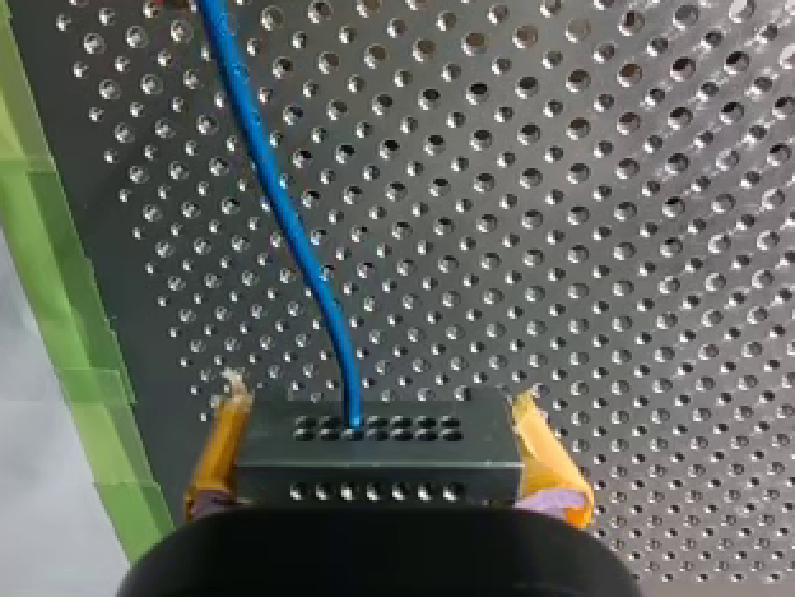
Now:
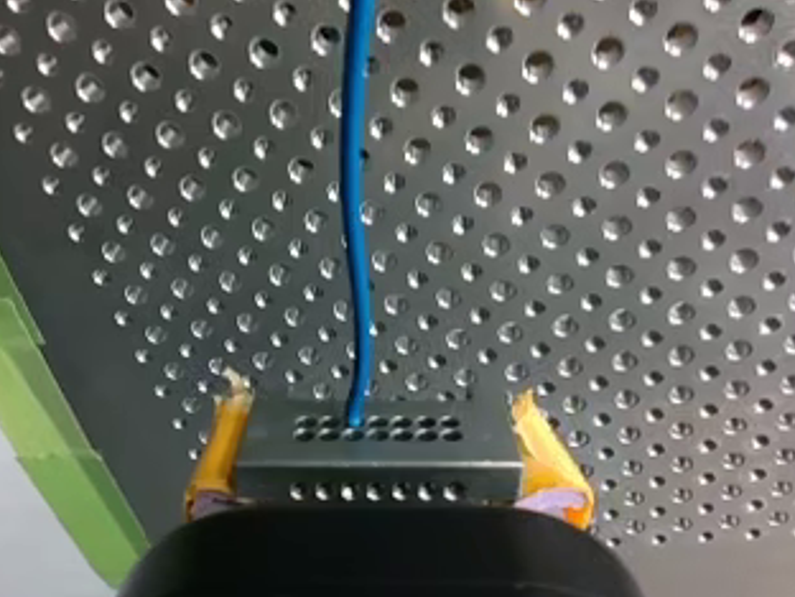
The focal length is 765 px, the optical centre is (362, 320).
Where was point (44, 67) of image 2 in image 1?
[174, 232]
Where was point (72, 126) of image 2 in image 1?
[185, 267]
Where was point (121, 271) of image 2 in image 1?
[200, 359]
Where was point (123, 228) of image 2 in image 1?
[207, 332]
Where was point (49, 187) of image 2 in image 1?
[161, 302]
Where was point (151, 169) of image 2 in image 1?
[233, 297]
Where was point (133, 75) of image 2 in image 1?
[232, 242]
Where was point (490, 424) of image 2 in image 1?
on the gripper
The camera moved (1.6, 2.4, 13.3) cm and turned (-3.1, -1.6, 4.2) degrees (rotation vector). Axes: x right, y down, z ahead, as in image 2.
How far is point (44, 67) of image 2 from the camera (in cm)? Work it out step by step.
In image 1: (174, 232)
Lens distortion: small
Without the rotation = (174, 232) rotated by (3.1, 1.6, -4.2) degrees = (188, 204)
Shift in x = 188 − 44 = 144 px
Pixels from centre = 188 − 362 = -174 px
Depth = (focal length × move right − pixels from centre × move ahead) / shift = (765 × 1.6 − (-174) × 13.3) / 144 = (1224 − (-2314.2)) / 144 = 3538.2 / 144 = 24.6 cm
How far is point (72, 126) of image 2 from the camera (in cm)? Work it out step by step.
In image 1: (185, 267)
Lens distortion: small
Without the rotation = (185, 267) rotated by (3.1, 1.6, -4.2) degrees = (202, 238)
Shift in x = 202 − 72 = 130 px
Pixels from centre = 202 − 362 = -160 px
Depth = (focal length × move right − pixels from centre × move ahead) / shift = (765 × 1.6 − (-160) × 13.3) / 130 = (1224 − (-2128)) / 130 = 3352 / 130 = 25.8 cm
